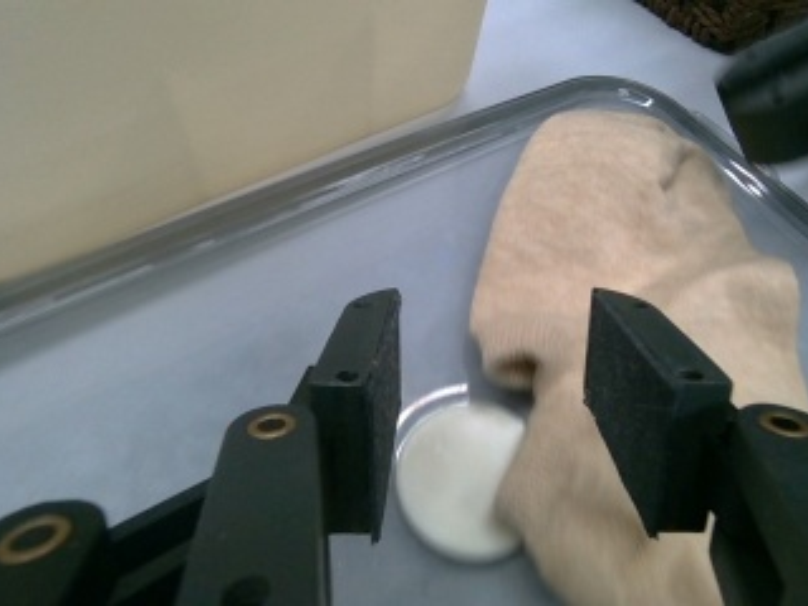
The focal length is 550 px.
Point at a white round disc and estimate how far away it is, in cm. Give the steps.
Position in the image: (460, 475)
Edge pixels: (454, 559), (461, 402)
Size in the image = √((461 − 454)² + (559 − 402)²) = 157 px
Real size ≈ 3.5 cm
Depth = focal length × real size ÷ size in the image = 550 × 3.5 ÷ 157 = 12.3 cm
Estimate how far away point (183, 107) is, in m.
0.13
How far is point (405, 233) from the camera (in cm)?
16.8
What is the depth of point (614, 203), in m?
0.16
